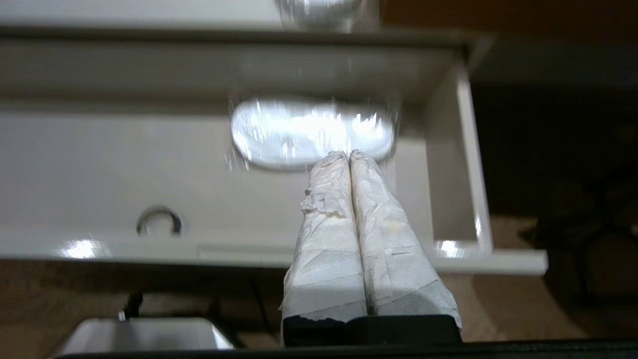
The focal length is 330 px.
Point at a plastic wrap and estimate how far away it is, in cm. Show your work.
Position in the image: (289, 130)
Endpoints: (231, 132), (395, 136)
Size in pixels = √((395 - 231)² + (136 - 132)²) = 164 px
True size ≈ 27.5 cm
Depth = focal length × true size / size in pixels = 330 × 27.5 / 164 = 55.3 cm
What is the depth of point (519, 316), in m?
0.85
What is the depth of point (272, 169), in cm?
55.3
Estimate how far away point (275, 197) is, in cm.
53.7
